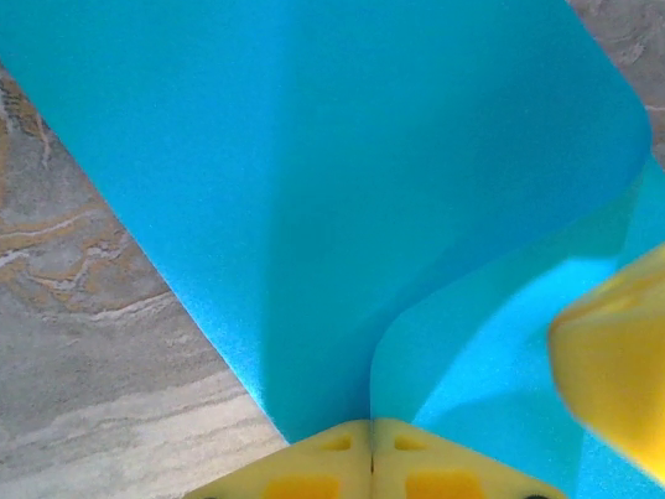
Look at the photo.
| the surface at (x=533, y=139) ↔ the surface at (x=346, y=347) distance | 2 in. |
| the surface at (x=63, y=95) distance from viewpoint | 3 in. |
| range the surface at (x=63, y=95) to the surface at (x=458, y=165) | 3 in. |
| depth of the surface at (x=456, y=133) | 4 in. |
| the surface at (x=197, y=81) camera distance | 3 in. |
